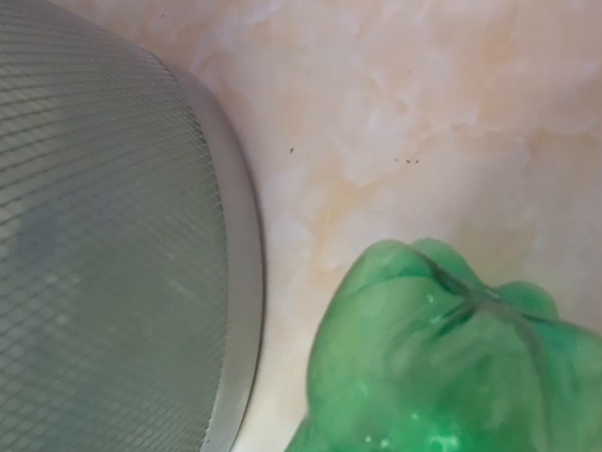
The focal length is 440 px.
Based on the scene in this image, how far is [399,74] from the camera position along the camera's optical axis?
0.461 feet

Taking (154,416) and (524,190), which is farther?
(154,416)

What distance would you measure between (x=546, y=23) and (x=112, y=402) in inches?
6.11

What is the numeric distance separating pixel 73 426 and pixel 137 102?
92mm

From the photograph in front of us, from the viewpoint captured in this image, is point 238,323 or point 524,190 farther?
point 238,323

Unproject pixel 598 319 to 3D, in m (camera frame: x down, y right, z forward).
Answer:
(0.021, 0.073, 0.095)

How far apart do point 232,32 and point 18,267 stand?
0.123 meters

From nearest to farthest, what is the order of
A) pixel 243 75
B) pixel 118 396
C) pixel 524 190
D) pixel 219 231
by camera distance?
pixel 524 190, pixel 118 396, pixel 219 231, pixel 243 75

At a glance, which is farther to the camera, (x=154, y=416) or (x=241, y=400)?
(x=241, y=400)

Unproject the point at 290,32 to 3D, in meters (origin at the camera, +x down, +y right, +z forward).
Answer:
(-0.068, -0.002, 0.175)

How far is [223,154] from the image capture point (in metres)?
0.177

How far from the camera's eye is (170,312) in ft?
0.477

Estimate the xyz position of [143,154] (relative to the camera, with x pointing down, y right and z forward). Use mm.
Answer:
(-20, -46, 149)

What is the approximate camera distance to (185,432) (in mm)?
161

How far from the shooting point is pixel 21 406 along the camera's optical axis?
0.392 ft

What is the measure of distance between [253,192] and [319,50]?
5.6 centimetres

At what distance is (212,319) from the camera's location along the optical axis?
157 millimetres

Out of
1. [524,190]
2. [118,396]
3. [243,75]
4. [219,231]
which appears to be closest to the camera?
[524,190]

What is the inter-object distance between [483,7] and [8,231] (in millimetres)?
132

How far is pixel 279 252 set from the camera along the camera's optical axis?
171 millimetres

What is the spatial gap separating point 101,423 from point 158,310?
0.032 metres

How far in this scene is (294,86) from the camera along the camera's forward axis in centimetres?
17.2

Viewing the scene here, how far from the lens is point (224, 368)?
164 mm
